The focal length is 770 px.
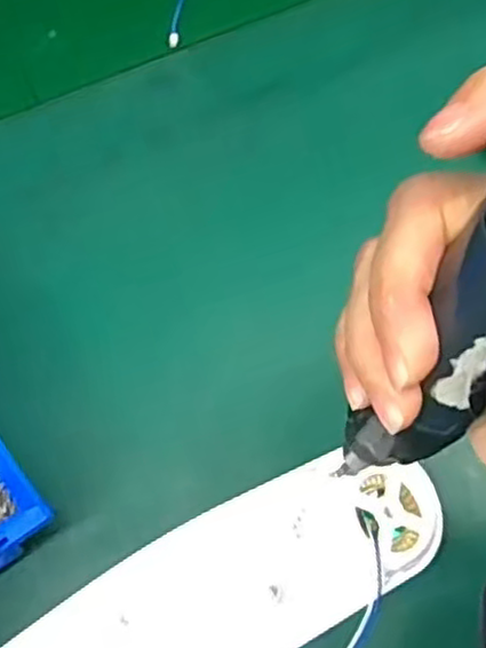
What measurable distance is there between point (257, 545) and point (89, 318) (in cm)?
12.6

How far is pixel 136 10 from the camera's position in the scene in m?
0.554

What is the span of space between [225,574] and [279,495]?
0.033 m

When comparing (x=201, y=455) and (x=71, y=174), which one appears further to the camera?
(x=71, y=174)

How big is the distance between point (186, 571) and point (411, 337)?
0.143m

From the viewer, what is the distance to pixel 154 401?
13.08 inches

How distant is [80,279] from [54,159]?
6.2cm

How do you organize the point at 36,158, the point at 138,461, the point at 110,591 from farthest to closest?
1. the point at 36,158
2. the point at 138,461
3. the point at 110,591

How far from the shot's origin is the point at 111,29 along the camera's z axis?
541 millimetres

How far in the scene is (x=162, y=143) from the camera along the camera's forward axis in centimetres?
36.7

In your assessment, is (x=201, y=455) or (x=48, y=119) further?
(x=48, y=119)

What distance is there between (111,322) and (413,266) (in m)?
0.195

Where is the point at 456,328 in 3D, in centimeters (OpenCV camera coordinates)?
(4.8, 0.1, 17.3)

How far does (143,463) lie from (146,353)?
0.048 meters

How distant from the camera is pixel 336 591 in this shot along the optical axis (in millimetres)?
272

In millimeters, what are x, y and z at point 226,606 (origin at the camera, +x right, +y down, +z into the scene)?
(-6, 98, 272)

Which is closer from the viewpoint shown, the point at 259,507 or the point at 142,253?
the point at 259,507

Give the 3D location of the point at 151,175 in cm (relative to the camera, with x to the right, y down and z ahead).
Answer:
(-4.3, -7.0, 36.2)

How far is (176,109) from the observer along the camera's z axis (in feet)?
1.218

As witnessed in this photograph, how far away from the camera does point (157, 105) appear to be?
14.64 inches

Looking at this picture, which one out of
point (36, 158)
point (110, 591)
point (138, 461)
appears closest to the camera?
point (110, 591)

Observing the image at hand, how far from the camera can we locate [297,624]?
10.66 inches

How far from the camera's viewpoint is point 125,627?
0.861ft
